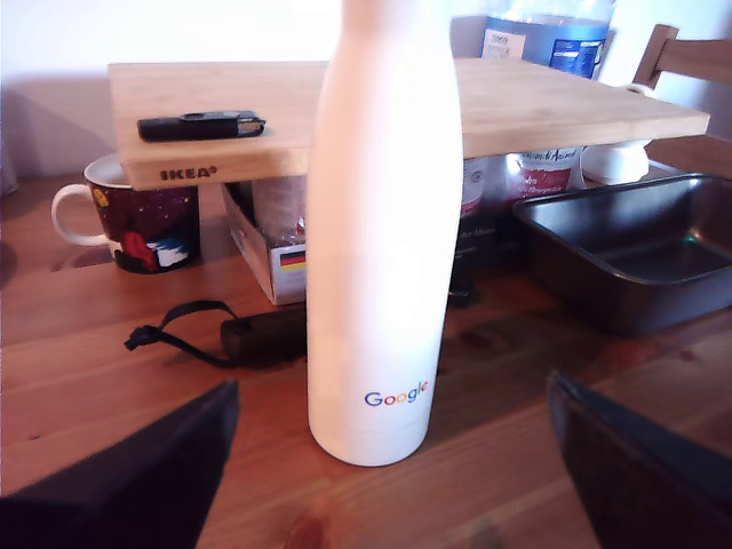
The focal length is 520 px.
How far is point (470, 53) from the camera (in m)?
0.733
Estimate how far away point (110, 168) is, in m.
0.425
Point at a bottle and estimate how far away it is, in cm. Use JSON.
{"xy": [384, 176], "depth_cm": 19.6}
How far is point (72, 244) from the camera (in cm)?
47.3
